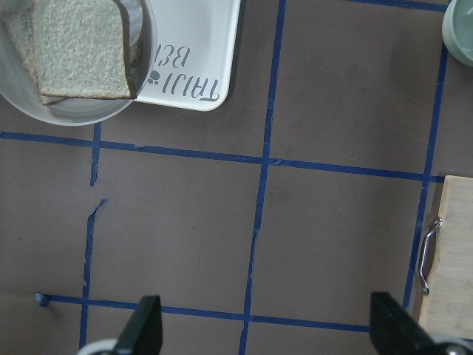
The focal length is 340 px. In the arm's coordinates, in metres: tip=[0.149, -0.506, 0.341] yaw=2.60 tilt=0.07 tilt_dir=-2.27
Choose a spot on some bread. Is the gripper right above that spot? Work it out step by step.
Bread: at (81, 36)
Where the gripper would land: (246, 211)
Offset right in the picture ~ -0.162 m
Offset up in the picture ~ 0.196 m
Picture right, in the arm's axes = (cos(yaw), sin(yaw)) = (cos(2.60), sin(2.60)) = (-0.857, 0.516)
Picture up, in the arm's axes = (-sin(yaw), cos(yaw)) = (-0.516, -0.857)
Move = offset right * picture right + offset up * picture up = -0.162 * (-0.857, 0.516) + 0.196 * (-0.516, -0.857) = (0.038, -0.252) m
New position = tip + move = (0.149, -0.506) + (0.038, -0.252) = (0.187, -0.758) m
Distance to move = sqrt(0.038**2 + (-0.252)**2) = 0.255 m
Lined up (within 0.02 m)? 0.255 >= 0.02, so no
